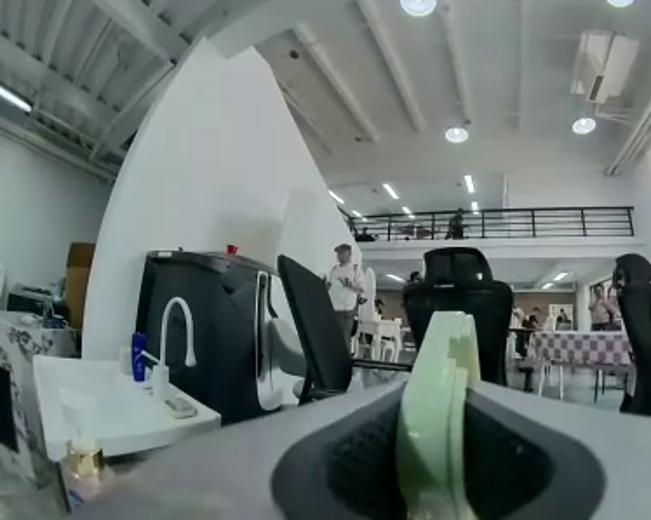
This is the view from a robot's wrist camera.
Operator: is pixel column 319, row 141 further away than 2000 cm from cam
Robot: No
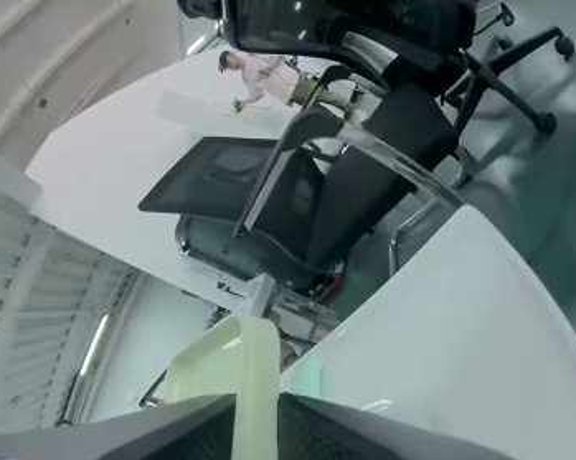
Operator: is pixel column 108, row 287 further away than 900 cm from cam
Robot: No
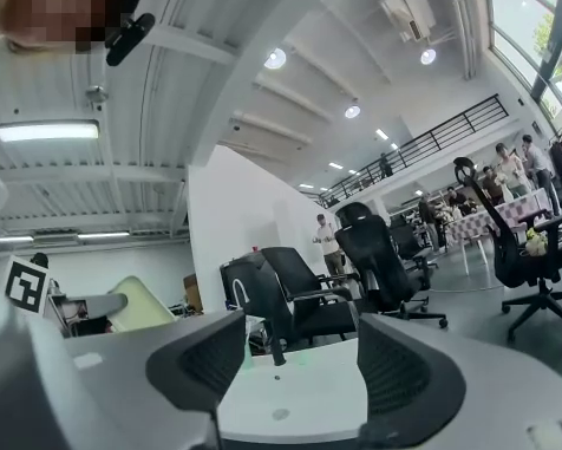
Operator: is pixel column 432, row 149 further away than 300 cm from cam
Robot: Yes
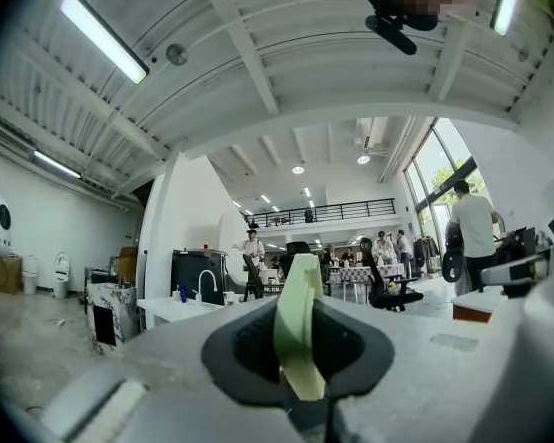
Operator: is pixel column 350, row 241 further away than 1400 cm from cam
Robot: No
